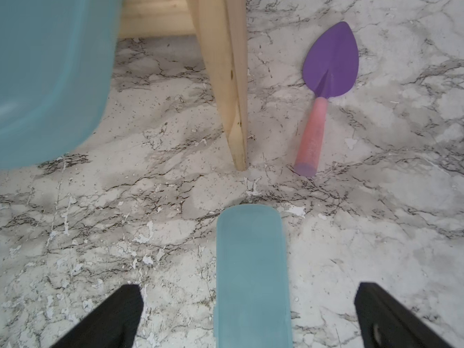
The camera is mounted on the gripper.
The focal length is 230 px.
(1) how far left-right is the teal case at (252, 285) relative to the hand
Solution: Right: 0.9 cm
(2) Q: lateral offset of the purple trowel at (332, 62) from the end effector's fingertips.
Options: right: 12.2 cm | left: 12.2 cm
Solution: right: 12.2 cm
(3) Going 14 cm along the direction the fingers point: short of the purple trowel at (332, 62) still?
Options: No | Yes
Solution: Yes
(4) Measured only along the gripper's pointing direction, how far away from the fingertips is the teal case at (252, 285)?
Options: 10.4 cm | 6.1 cm
Solution: 10.4 cm
(5) Homework: given the wrist camera view, must the robot's hand move up or down to point directly at the purple trowel at (332, 62)?
Options: up | down
Solution: up
